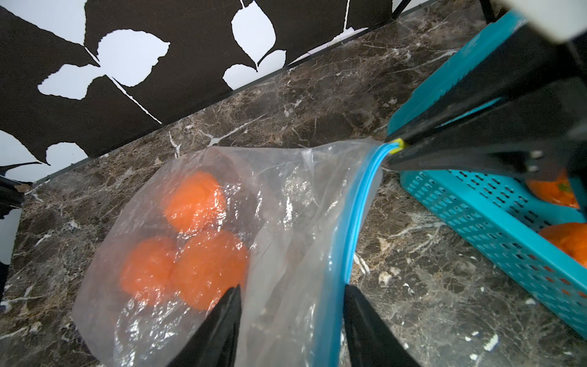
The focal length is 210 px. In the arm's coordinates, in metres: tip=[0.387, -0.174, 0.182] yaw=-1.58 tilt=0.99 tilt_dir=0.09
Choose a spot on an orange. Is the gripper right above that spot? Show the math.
Orange: at (211, 268)
Spot straight below the gripper: (309, 299)
Offset right in the image ~ -0.103 m
Offset up in the image ~ 0.028 m
Image right, in the arm's axes = (cos(yaw), sin(yaw)) = (cos(-1.58), sin(-1.58)) = (-0.009, -1.000)
Image up, in the arm's axes = (-sin(yaw), cos(yaw)) = (1.000, -0.009)
Move = offset right * image right + offset up * image up = -0.103 * (-0.009, -1.000) + 0.028 * (1.000, -0.009) = (0.029, 0.103) m
Target = tip + move = (0.387, -0.174) + (0.029, 0.103) = (0.416, -0.071) m
Distance to move = sqrt(0.029**2 + 0.103**2) = 0.107 m
Lined up (within 0.02 m)? 0.107 >= 0.02, so no
